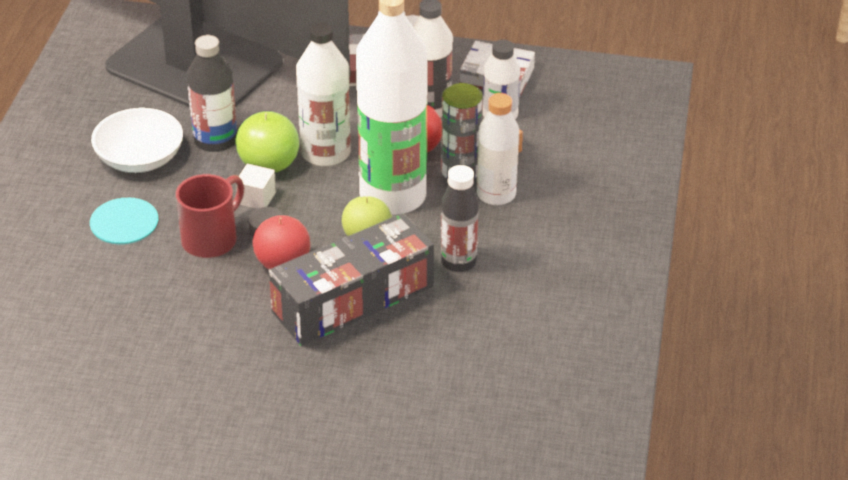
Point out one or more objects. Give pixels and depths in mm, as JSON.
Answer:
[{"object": "box", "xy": [351, 278], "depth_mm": 2178}, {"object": "cube", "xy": [257, 186], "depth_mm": 2359}]

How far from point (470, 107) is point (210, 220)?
1.205ft

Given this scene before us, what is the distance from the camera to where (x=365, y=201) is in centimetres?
230.5

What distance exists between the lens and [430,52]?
2453mm

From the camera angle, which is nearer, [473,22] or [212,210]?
[212,210]

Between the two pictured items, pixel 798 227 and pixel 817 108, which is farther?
pixel 817 108

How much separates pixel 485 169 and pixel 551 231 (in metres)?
0.119

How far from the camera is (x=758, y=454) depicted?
319.3 centimetres

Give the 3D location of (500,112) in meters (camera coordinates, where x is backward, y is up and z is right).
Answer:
(-2.303, 0.163, 0.098)

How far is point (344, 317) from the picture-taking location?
220.9 centimetres

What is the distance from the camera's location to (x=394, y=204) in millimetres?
2365

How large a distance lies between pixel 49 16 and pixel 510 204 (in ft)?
6.877

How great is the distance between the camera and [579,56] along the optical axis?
104.00 inches

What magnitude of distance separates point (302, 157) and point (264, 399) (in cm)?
45.2

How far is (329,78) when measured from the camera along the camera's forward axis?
235.8cm

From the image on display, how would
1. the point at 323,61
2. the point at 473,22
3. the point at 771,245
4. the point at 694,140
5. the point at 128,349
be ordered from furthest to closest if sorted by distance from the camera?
the point at 473,22 → the point at 694,140 → the point at 771,245 → the point at 323,61 → the point at 128,349

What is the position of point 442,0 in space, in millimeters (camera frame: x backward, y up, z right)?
(-4240, 564, 44)

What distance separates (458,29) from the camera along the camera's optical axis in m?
4.153
